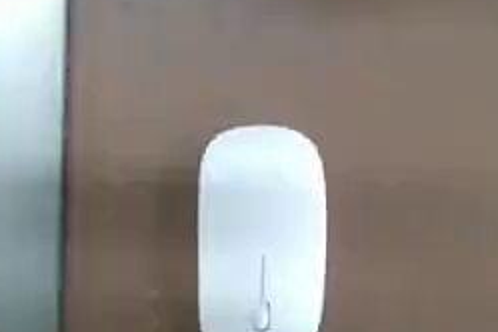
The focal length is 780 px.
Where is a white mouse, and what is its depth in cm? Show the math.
Position in the image: (261, 193)
Edges: (199, 244), (325, 244)
Span in pixels = 325 - 199 = 126 px
True span ≈ 5.8 cm
Distance from the camera = focal length × true span / span in pixels = 780 × 5.8 / 126 = 35.9 cm
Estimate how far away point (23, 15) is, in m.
0.346
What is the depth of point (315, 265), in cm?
35.7
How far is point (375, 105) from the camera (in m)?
0.361
